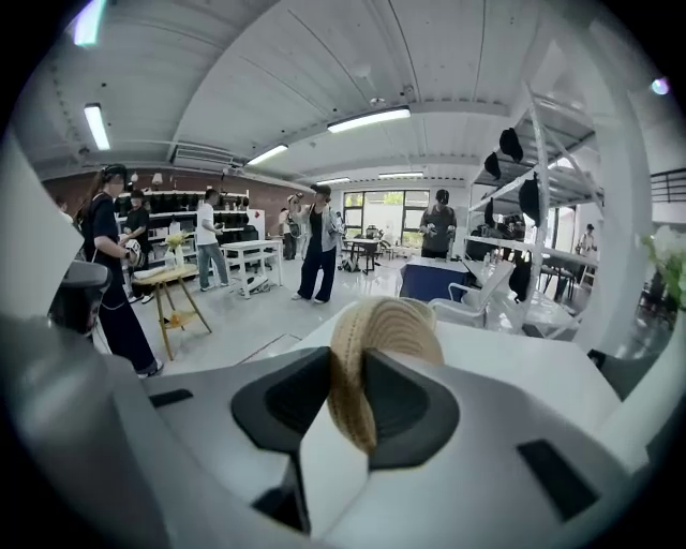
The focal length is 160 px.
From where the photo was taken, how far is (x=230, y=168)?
315.6cm

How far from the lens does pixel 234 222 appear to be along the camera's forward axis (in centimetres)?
341.0

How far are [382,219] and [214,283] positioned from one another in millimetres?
4953

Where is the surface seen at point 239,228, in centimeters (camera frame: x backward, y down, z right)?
(-349.3, -102.5, -269.8)

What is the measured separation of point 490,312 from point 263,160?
17.635 feet

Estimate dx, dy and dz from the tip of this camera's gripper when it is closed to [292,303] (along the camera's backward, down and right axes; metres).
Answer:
(-2.000, 0.407, -0.762)

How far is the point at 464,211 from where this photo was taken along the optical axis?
4.162 metres

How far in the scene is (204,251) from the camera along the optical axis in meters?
2.135

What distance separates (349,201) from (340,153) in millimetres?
1947

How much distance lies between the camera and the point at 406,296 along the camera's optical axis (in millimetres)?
1773

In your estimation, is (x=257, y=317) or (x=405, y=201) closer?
(x=257, y=317)

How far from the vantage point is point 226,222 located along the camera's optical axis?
325.1cm

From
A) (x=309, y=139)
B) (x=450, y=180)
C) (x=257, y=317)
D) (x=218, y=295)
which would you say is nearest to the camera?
(x=257, y=317)

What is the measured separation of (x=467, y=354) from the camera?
0.302 m

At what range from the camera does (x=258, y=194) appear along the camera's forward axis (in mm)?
4210

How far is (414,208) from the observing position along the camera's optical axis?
484.8 cm

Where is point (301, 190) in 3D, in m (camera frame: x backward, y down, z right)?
(-5.406, -2.913, -1.703)

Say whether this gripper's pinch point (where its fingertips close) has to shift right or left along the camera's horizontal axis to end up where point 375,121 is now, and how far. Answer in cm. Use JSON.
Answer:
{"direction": "right", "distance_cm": 37.4}

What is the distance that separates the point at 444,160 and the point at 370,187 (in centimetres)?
254.4

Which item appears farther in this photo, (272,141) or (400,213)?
(400,213)

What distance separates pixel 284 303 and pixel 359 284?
4.476 feet

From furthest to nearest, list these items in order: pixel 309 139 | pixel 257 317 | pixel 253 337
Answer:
1. pixel 309 139
2. pixel 257 317
3. pixel 253 337

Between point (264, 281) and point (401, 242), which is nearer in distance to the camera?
point (264, 281)

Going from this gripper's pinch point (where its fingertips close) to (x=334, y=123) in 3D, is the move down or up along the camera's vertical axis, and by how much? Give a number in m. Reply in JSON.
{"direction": "up", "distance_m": 2.145}

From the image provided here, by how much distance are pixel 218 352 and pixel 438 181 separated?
6204mm

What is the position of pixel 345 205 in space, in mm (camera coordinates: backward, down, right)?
(-5455, -2290, -99)

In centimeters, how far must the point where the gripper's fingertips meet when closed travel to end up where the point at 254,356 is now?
146.7
